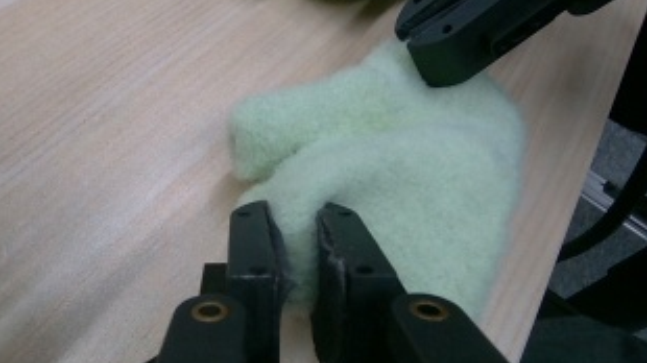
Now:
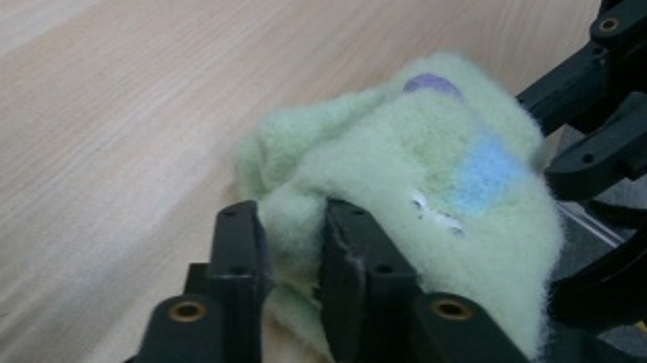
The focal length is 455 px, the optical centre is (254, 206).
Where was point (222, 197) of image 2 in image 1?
[223, 175]
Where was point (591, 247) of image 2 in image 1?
[619, 239]
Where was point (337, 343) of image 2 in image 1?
on the gripper
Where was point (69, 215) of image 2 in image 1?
[50, 194]
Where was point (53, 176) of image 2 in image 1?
[33, 150]
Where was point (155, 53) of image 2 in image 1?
[152, 17]
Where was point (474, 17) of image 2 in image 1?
out of view
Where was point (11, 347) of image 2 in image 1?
out of view
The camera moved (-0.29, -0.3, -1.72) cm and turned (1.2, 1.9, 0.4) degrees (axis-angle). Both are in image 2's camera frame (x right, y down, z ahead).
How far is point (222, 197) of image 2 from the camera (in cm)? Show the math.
Match in image 1: (223, 175)
Lens distortion: small
With the camera's turn undone = (223, 175) rotated by (-1.2, -1.9, -0.4) degrees = (208, 185)
Parallax in x = 208 - 222 = -14 px
Pixels from centre = 208 - 254 = -46 px
Depth = (focal length * move right - pixels from centre * move ahead) / parallax = (455 * (-0.29) - (-46) * (-1.72)) / (-14) = (-131.95 - 79.12) / (-14) = -211.07 / (-14) = 15.1 cm
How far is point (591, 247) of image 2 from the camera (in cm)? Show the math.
Match in image 1: (619, 239)
Lens distortion: small
With the camera's turn undone = (619, 239) rotated by (-1.2, -1.9, -0.4) degrees = (596, 245)
Parallax in x = 596 - 591 = 5 px, too small to triangulate
Estimated depth: about 93.3 cm
